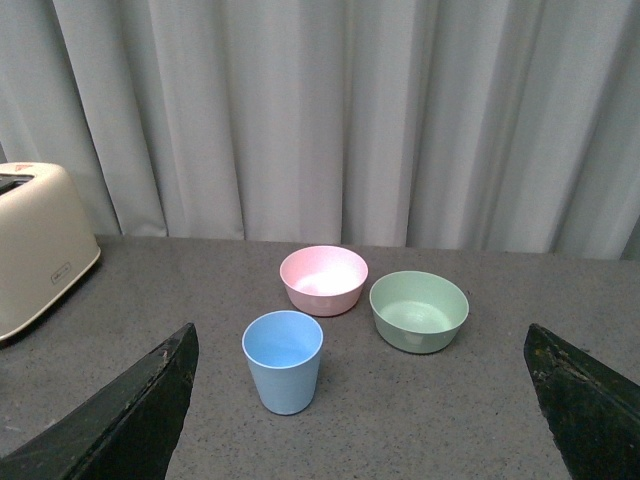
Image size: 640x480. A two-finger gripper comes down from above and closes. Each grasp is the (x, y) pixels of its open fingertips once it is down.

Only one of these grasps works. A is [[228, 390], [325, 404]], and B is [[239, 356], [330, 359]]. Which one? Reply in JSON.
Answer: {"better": "B", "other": "slips"}

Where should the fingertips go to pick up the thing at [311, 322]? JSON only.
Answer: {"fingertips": [[238, 362], [329, 353]]}

